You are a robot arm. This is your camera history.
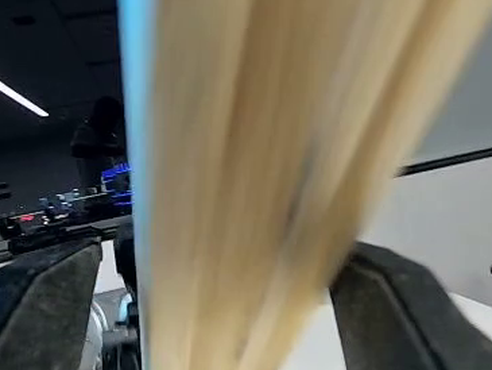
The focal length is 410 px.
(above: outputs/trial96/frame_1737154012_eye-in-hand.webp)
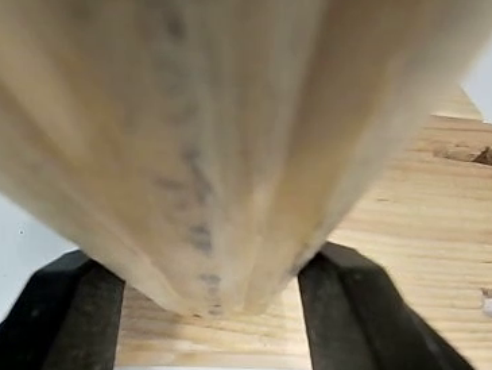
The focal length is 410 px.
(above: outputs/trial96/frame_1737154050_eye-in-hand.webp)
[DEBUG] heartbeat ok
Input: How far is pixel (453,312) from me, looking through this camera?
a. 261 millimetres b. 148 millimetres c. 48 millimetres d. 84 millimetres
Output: b
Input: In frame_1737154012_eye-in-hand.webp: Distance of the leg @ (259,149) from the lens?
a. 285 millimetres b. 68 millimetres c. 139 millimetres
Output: b
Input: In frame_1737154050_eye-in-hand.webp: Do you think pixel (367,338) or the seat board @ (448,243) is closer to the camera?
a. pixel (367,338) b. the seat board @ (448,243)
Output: a
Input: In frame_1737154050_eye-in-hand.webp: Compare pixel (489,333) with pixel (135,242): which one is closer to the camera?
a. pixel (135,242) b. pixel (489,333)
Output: a
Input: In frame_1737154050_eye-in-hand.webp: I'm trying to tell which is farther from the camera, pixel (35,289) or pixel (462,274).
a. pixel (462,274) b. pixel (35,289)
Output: a
